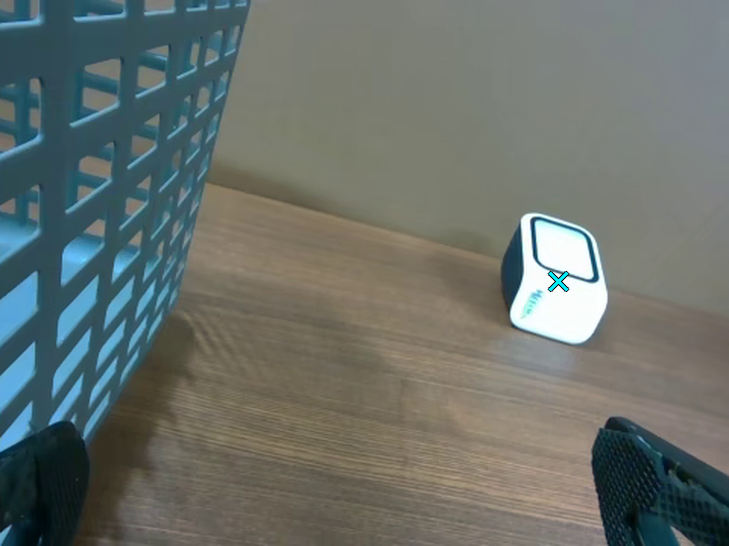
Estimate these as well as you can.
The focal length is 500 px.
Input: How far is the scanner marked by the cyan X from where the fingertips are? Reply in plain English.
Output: I'd put it at 44.1 cm.
